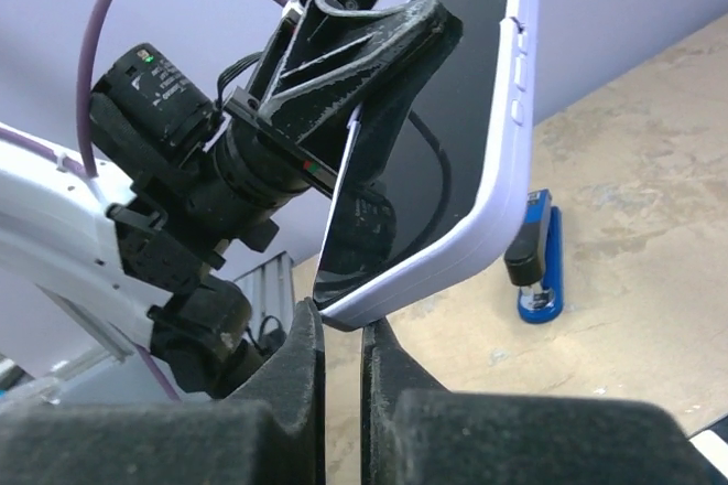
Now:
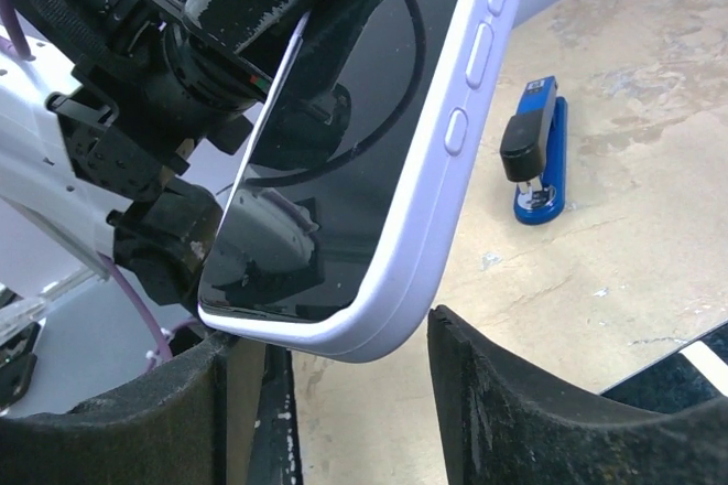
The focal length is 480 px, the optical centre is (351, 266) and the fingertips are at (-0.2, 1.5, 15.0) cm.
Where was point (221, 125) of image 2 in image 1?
[254, 225]
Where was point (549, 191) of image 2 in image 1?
[548, 293]
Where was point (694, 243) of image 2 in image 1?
[681, 346]
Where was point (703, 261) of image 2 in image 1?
[690, 364]
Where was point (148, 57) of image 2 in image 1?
[198, 169]
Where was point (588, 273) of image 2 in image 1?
[589, 372]
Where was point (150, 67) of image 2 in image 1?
[200, 177]
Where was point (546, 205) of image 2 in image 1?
[547, 306]
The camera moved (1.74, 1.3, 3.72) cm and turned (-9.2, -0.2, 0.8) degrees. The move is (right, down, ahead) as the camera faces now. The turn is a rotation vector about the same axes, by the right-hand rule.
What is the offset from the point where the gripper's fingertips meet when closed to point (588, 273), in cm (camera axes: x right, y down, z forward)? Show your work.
Match in image 1: (589, 372)
Lens distortion: small
Without the rotation = (589, 372) rotated by (9.2, 0.2, -0.8) degrees = (587, 290)
Disparity in y = 290 − 273 = 17 px
Pixels from centre = 290 − 266 = 24 px
Depth = (focal length × move down − pixels from centre × move ahead) ÷ disparity = (480 × 1.3 − 24 × 3.72) ÷ 17 = (624 − 89.28) ÷ 17 = 534.72 ÷ 17 = 31.5 cm
Right of the camera ≈ 15.7 cm
Down from the camera ≈ 0.5 cm
Offset = (right, down, depth) − fingertips = (15.7, 0.5, 31.5) − (-0.2, 1.5, 15.0) = (15.9, -1.0, 16.5) cm
If I closed now, would that point be between the fingertips? no
